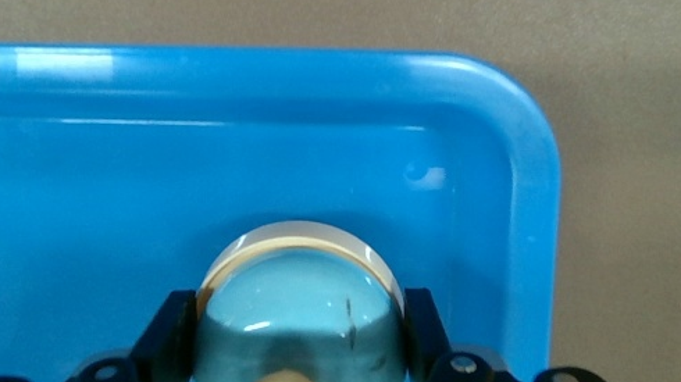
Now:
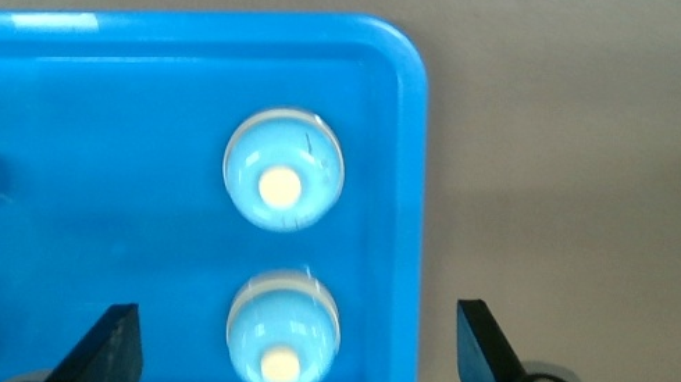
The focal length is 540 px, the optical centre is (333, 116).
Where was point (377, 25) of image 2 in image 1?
[477, 74]
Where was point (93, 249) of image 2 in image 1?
out of view
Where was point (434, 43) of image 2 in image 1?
[554, 101]
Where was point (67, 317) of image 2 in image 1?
out of view
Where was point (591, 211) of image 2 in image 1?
out of view
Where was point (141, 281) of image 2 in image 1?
out of view
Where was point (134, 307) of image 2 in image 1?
on the gripper
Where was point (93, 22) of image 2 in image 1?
out of view
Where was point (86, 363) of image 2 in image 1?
on the gripper
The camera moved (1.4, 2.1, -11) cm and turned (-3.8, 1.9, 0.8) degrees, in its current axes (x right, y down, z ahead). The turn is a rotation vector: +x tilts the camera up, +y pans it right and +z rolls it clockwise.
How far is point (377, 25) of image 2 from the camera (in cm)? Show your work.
Same point in image 1: (477, 74)
Lens distortion: small
Without the rotation = (477, 74) rotated by (3.8, -1.9, -0.8) degrees = (458, 36)
Parallax in x = 458 - 377 = 81 px
Pixels from centre = 458 - 333 = 125 px
Depth = (focal length * move right - pixels from centre * move ahead) / parallax = (540 * 1.4 - 125 * (-11)) / 81 = (756 - (-1375)) / 81 = 2131 / 81 = 26.3 cm
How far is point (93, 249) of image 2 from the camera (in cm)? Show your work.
Same point in image 1: out of view, so can't triangulate
Estimated depth: about 30.3 cm
